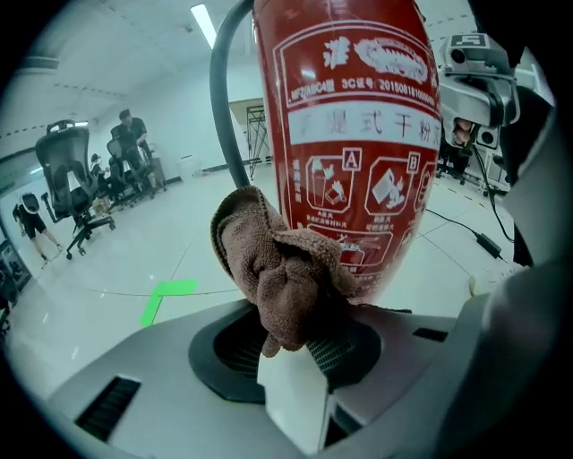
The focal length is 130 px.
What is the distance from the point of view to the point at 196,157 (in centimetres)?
271.4

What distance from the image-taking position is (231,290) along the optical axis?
274 millimetres

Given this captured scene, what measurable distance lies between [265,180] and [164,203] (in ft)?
3.522

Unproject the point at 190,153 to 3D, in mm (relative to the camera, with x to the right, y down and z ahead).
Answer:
(-2216, -1695, 2656)

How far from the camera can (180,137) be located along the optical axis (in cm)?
239.8

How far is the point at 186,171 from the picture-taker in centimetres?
240.3

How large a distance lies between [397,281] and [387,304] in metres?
0.069

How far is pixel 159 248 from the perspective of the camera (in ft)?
1.430

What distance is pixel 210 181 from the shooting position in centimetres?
169.3

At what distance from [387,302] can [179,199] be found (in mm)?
1555

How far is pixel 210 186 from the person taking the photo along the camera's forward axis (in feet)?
4.579

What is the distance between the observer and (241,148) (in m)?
2.886

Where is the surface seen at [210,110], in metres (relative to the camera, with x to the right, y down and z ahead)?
(-1.612, -2.558, 2.284)

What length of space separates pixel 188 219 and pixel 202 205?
0.196 meters

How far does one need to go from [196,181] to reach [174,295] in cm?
231.5

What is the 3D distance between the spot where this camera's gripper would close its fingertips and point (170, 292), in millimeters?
355

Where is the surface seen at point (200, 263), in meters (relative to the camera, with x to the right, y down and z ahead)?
(-0.245, 0.116, 0.358)

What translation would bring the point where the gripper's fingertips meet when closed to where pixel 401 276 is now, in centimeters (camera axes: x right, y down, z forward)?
(27.2, 7.0, 13.5)

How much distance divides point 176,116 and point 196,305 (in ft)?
13.054

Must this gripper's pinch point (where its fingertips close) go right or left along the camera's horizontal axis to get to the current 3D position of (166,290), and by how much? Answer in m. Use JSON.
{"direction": "left", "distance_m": 0.315}

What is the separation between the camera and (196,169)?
2609 mm
